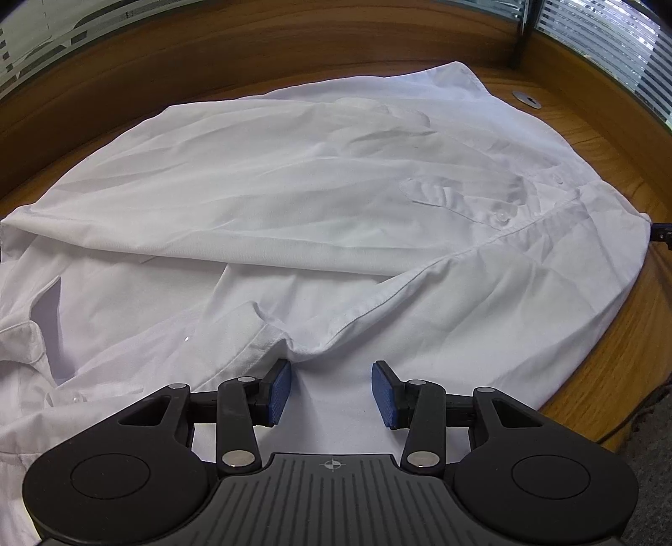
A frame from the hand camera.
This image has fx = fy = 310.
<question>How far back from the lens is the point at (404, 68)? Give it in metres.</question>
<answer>The point at (404, 68) sits about 0.387 metres away.</answer>
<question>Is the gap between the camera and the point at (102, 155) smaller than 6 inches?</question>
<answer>No.</answer>
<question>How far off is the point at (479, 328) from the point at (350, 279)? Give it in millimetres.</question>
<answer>approx 78 millimetres</answer>
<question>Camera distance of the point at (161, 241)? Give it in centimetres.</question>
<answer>Maybe 17.1 centimetres.</answer>
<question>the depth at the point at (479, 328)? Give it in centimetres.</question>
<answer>I'd estimate 15.9 centimetres.</answer>
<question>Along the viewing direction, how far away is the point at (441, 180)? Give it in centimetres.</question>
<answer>The camera is 20.9 centimetres from the point at (441, 180).</answer>
